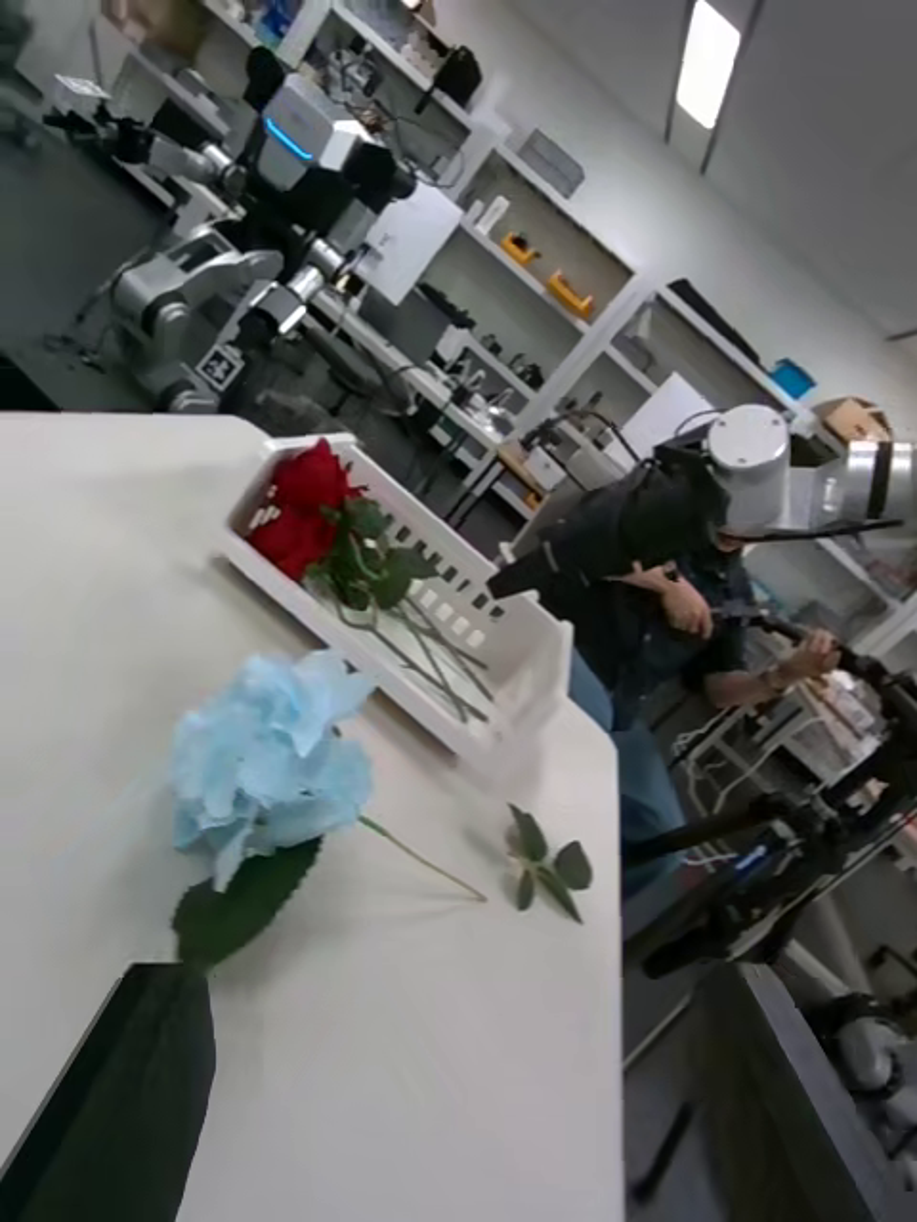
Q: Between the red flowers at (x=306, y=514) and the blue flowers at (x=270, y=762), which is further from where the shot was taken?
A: the red flowers
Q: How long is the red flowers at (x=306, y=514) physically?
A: 4.8 in
